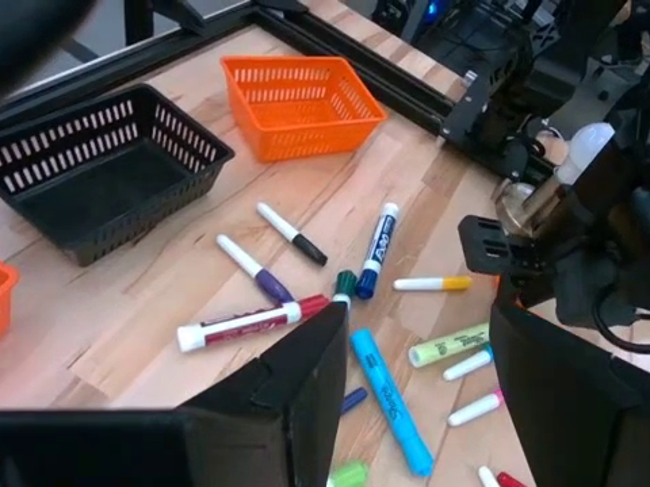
Prompt: How far am I from the pink marker @ [201, 333], measured at the fingertips?
Response: 26.1 cm

Prompt: Find which of the black basket @ [102, 167] and the blue marker @ [385, 229] is closer to the robot's fingertips.
Response: the blue marker

Prompt: What distance along the pointing axis separates the jaws from the orange-capped white marker @ [457, 283]?
Response: 31.1 cm

Prompt: Is the orange-capped white marker @ [457, 283] left or right of the gripper, and by how much?
Response: right 6.3 cm

